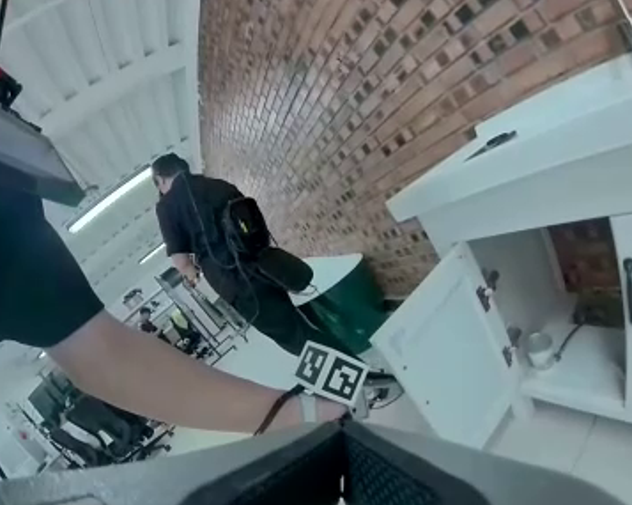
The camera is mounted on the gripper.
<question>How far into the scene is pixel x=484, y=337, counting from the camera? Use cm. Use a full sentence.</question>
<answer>Pixel x=484, y=337 sits 50.0 centimetres from the camera.</answer>
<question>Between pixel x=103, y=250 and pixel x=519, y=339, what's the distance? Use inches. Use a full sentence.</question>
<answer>The segment joining pixel x=103, y=250 and pixel x=519, y=339 has a length of 226.0 inches.</answer>
